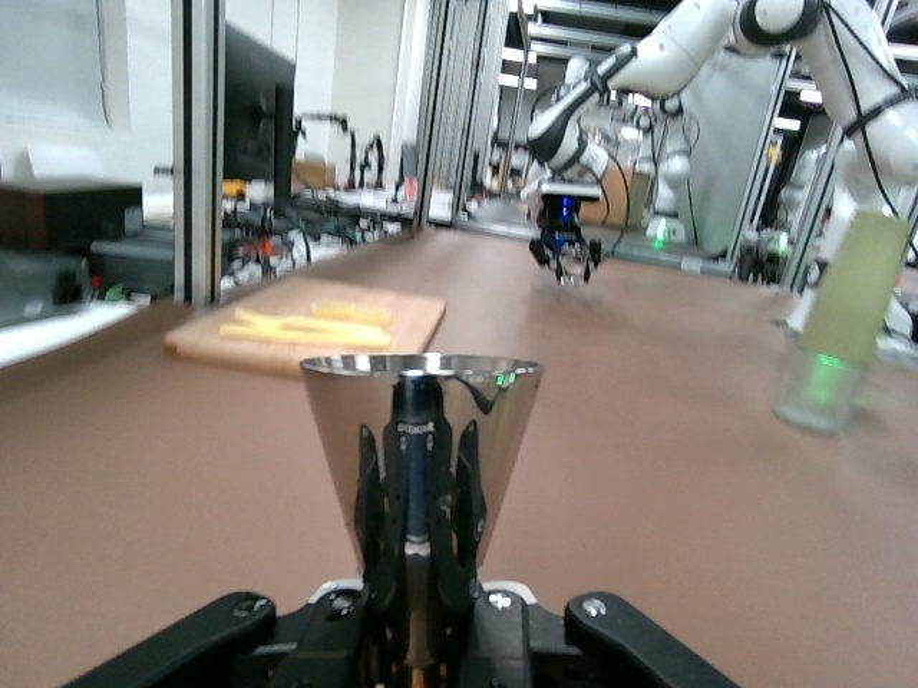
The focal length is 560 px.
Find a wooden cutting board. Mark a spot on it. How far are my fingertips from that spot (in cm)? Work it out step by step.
Where the fingertips would meet: at (428, 560), depth ≈ 16.4 cm
Wooden cutting board: at (195, 340), depth ≈ 53.9 cm
Forward = object depth - fingertip depth = 53.9 - 16.4 = 37.5 cm
Right of the fingertips ≈ -25.1 cm
Down from the fingertips ≈ -7.2 cm
Total distance = √(forward² + right² + down²) = √(37.5² + (-25.1)² + (-7.2)²) = 45.7 cm
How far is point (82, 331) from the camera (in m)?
0.56
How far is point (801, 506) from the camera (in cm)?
44.4
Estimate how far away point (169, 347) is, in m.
0.54
